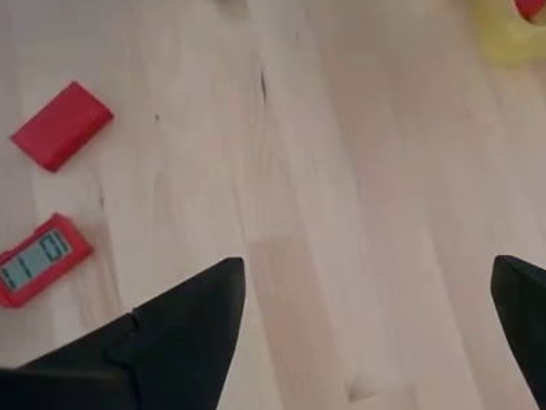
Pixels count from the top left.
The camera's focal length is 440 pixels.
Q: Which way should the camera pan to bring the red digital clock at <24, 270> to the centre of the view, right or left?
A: left
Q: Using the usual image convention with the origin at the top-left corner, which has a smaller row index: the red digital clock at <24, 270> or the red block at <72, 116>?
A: the red block
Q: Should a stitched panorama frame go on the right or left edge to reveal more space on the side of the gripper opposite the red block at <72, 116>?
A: right
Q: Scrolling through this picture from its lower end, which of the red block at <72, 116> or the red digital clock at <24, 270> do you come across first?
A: the red digital clock
